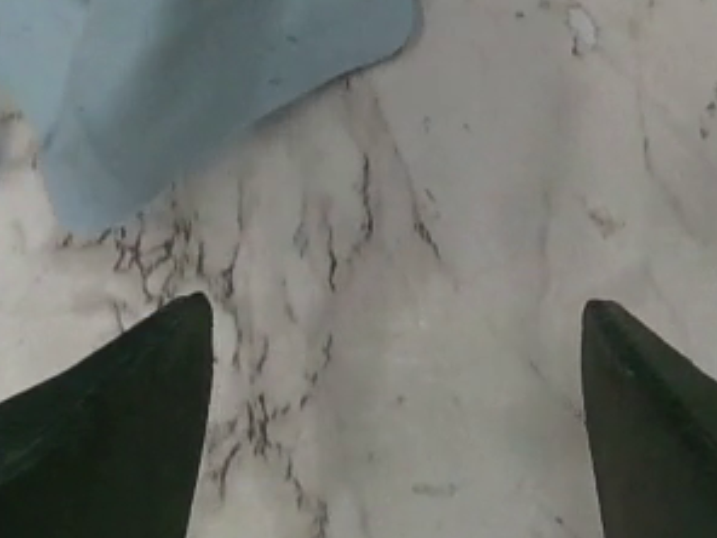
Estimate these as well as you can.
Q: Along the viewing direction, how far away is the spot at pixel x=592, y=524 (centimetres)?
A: 20.5cm
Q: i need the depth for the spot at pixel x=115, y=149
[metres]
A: 0.172m
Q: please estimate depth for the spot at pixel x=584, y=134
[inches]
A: 6.9in
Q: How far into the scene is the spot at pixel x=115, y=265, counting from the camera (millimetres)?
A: 205mm
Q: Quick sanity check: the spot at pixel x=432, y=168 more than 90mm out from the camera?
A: Yes
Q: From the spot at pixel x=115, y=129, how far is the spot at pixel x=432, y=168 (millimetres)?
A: 58mm
